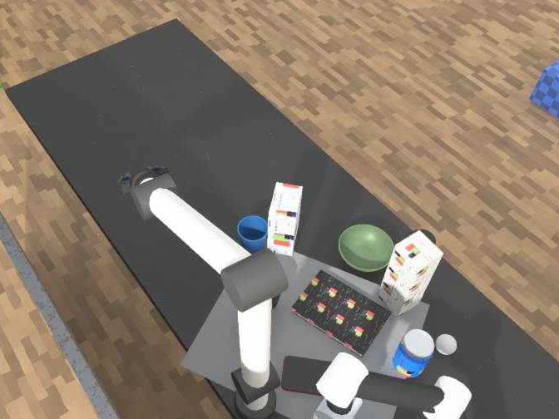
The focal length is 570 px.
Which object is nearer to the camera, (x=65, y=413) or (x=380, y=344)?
(x=380, y=344)

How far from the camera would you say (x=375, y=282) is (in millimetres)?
1397

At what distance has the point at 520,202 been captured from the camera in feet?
8.767

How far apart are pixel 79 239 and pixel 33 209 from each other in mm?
293

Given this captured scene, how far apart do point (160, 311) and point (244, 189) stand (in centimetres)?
42.1

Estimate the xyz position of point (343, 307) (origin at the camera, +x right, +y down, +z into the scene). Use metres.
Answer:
(0.150, 0.228, 1.336)

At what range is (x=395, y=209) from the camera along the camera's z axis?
2618 millimetres

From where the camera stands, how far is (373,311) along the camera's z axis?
1333 mm

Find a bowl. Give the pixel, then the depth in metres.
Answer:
(366, 248), 1.451 metres

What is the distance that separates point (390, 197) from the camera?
8.732ft

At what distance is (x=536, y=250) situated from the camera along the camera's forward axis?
251.3cm

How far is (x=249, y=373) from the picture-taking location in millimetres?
1010

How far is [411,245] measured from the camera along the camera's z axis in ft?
3.935

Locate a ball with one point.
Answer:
(446,344)

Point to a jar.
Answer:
[413, 352]

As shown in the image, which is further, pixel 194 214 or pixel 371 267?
pixel 371 267

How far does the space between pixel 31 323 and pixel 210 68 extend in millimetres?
1240

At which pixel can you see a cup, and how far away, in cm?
(253,232), 144.5 cm

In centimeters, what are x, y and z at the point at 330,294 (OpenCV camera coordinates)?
(12.1, 20.2, 135.4)

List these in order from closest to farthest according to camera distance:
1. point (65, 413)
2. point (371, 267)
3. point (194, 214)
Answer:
1. point (194, 214)
2. point (371, 267)
3. point (65, 413)

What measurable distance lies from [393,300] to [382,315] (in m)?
0.045
